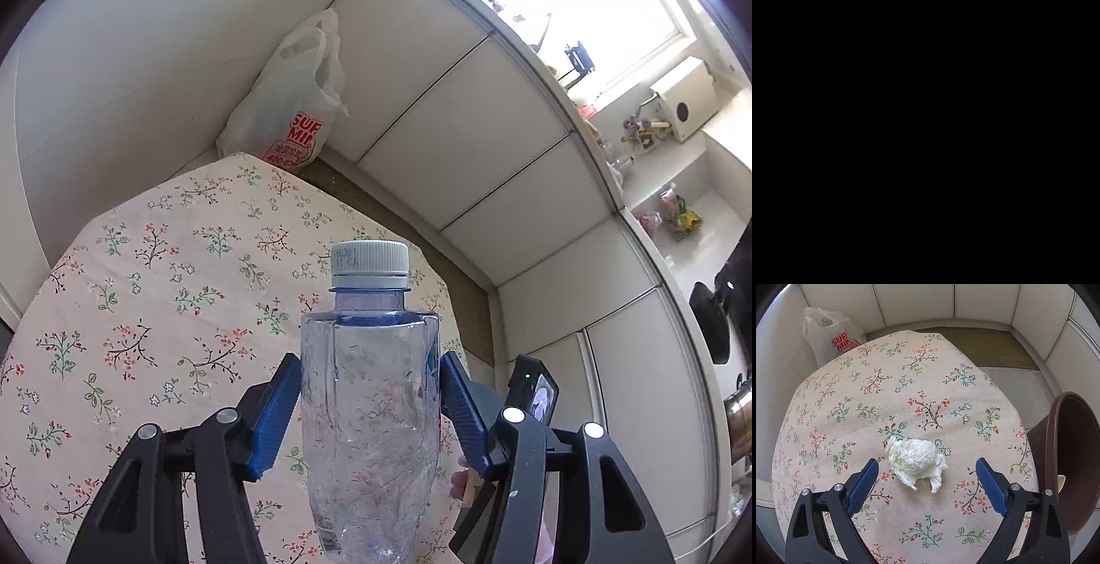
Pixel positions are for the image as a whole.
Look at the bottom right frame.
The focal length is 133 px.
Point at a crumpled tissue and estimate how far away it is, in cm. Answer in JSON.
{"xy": [916, 462], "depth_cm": 12.1}
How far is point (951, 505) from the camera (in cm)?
12.6
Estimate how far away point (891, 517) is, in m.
0.124
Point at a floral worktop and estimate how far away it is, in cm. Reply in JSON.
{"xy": [907, 392], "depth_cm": 18.7}
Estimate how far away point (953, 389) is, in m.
0.180
